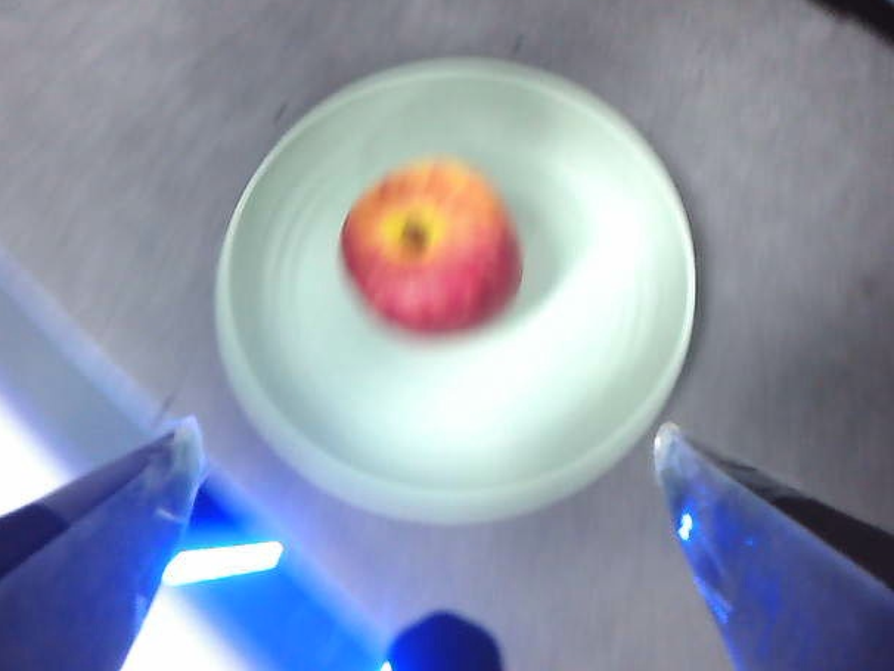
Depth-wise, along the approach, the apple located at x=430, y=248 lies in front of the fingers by 4.6 inches.
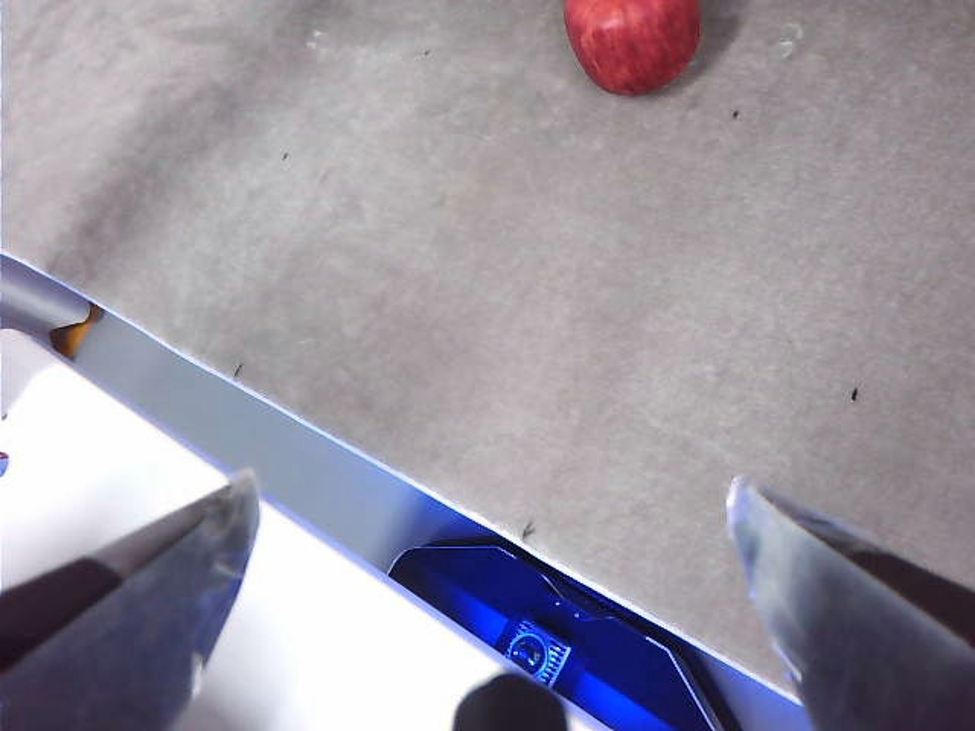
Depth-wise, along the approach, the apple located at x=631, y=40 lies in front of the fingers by 10.7 inches.
